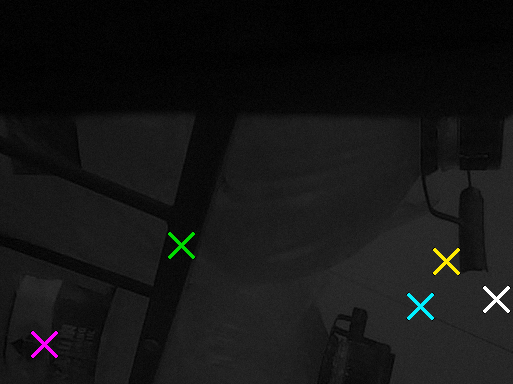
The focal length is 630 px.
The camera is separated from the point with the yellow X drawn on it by 1213 mm.
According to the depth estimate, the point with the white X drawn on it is 1176 mm from the camera.
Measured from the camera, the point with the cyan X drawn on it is 1119 mm away.
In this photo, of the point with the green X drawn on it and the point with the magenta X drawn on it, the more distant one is the point with the magenta X drawn on it.
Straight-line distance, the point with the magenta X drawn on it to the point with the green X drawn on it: 340 mm.
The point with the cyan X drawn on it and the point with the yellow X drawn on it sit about 139 mm from each other.
